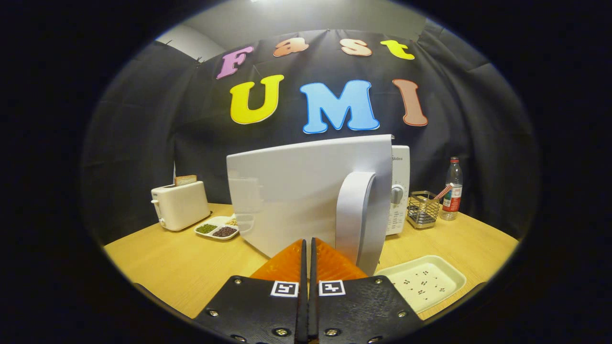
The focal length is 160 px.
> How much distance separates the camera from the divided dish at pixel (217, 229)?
39.1 cm
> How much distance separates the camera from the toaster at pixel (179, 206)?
36.5 cm
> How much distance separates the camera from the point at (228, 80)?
67.1 cm
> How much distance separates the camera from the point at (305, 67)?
62.4 cm
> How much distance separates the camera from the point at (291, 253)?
11.0 cm
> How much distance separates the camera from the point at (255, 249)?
31.2 cm
